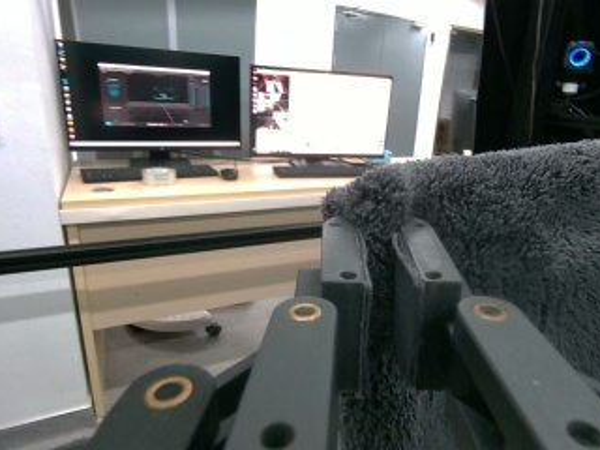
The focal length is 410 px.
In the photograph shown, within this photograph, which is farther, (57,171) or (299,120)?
(299,120)

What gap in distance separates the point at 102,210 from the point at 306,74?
0.95m

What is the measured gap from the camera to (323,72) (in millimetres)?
1676

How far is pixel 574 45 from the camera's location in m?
1.22

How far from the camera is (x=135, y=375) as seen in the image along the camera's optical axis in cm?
158.4

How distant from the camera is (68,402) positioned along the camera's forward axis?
1313 millimetres

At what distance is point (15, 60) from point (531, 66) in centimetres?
143.5

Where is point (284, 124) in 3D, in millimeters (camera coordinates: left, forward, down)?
(64, 1703, -417)

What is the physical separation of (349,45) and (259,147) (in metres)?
2.77

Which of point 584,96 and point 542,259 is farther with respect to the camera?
point 584,96

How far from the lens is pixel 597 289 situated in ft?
0.46

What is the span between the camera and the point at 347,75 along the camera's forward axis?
5.599 ft

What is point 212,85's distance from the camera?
160.3 cm

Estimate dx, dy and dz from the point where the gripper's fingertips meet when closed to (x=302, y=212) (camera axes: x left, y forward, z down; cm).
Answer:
(0.7, 132.5, -5.0)

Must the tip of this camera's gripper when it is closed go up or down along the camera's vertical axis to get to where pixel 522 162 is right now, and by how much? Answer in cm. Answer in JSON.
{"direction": "up", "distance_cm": 2.9}

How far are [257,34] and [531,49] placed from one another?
1.14 metres

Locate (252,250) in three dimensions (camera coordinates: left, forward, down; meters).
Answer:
(0.165, 1.446, 0.089)

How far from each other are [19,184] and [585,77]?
1678 millimetres

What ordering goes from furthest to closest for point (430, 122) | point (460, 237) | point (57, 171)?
point (430, 122), point (57, 171), point (460, 237)

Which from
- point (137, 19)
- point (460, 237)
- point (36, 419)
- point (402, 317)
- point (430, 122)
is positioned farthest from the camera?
point (430, 122)

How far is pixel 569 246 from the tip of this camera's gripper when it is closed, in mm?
75

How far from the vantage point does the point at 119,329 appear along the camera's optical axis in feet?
6.15

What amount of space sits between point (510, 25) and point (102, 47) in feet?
4.41

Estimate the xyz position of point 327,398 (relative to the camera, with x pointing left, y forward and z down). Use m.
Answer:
(-0.004, 0.052, 0.022)

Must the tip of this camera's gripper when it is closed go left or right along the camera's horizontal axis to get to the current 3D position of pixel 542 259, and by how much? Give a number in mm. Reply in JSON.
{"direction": "right", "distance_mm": 65}

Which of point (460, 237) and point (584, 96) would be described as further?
point (584, 96)

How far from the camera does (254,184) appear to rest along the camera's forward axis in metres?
1.46
